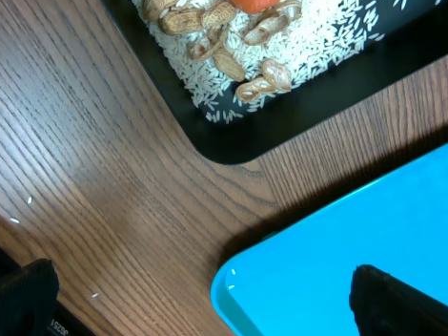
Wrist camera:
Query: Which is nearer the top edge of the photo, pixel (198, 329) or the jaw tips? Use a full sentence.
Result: The jaw tips are closer to the top edge than pixel (198, 329).
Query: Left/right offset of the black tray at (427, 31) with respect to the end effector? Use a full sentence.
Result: Measured left/right from the fingertips, the black tray at (427, 31) sits 0.125 meters to the right.
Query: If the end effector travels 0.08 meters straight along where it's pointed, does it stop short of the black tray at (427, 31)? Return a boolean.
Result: True
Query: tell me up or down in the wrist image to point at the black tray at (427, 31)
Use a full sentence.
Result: Aiming the end effector at the black tray at (427, 31) requires, in the camera image, a move up.
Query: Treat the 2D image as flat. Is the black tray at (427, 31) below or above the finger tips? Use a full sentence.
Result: In the 2D image, the black tray at (427, 31) is above the finger tips.
